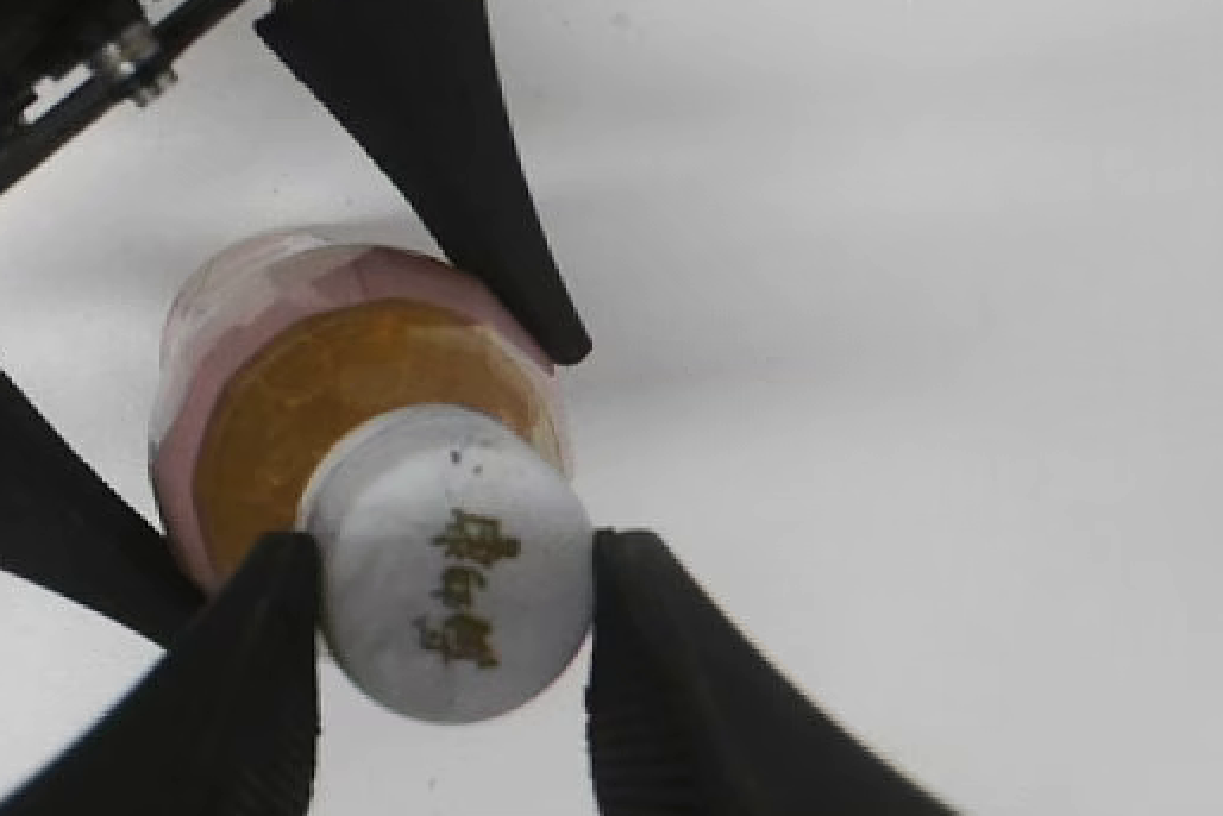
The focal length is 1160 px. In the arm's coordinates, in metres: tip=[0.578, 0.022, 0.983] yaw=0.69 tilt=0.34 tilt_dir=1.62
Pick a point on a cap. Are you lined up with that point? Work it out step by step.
Cap: pixel (453, 595)
Where the gripper would land: (459, 622)
Gap right in the image ≈ -0.002 m
Gap up in the image ≈ 0.004 m
Image right, in the arm's axes = (cos(yaw), sin(yaw)) = (cos(0.69), sin(0.69)) = (0.771, 0.637)
Image up, in the arm's axes = (-sin(yaw), cos(yaw)) = (-0.637, 0.771)
Move = gap right × image right + gap up × image up = -0.002 × (0.771, 0.637) + 0.004 × (-0.637, 0.771) = (-0.004, 0.002) m
New position = tip + move = (0.578, 0.022) + (-0.004, 0.002) = (0.574, 0.024) m
Distance to move = √((-0.004)² + 0.002²) = 0.004 m
Lined up (within 0.02 m)? 0.004 < 0.02, so yes
